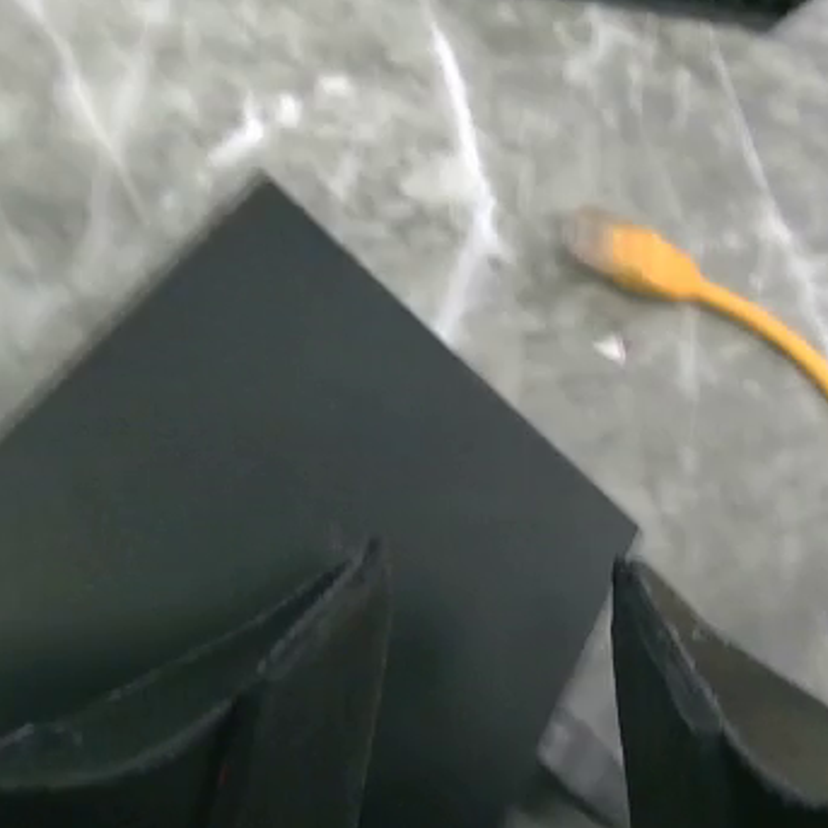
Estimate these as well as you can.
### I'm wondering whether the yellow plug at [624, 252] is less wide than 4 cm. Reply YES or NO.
YES

